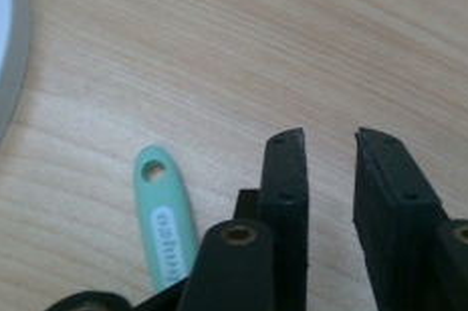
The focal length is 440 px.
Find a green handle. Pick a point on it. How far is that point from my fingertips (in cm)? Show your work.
Where the fingertips would meet: pixel (328, 162), depth ≈ 11.2 cm
Green handle: pixel (164, 219), depth ≈ 13.5 cm
Forward = object depth - fingertip depth = 13.5 - 11.2 = 2.3 cm
Right of the fingertips ≈ -4.9 cm
Down from the fingertips ≈ 1.9 cm
Distance = √(forward² + right² + down²) = √(2.3² + (-4.9)² + 1.9²) = 5.7 cm
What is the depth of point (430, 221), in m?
0.074
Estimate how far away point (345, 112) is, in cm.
15.5
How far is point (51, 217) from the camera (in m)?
0.138
